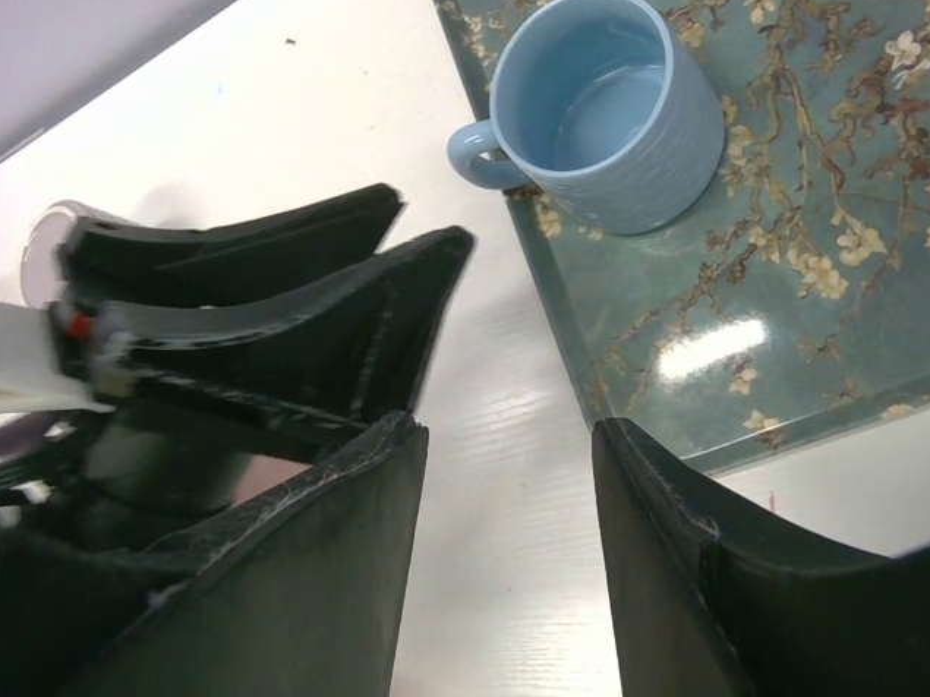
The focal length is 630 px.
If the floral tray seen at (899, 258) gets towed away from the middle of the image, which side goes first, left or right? right
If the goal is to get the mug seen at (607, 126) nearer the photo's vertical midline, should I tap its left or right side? right
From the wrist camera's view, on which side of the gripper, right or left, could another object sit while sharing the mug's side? right
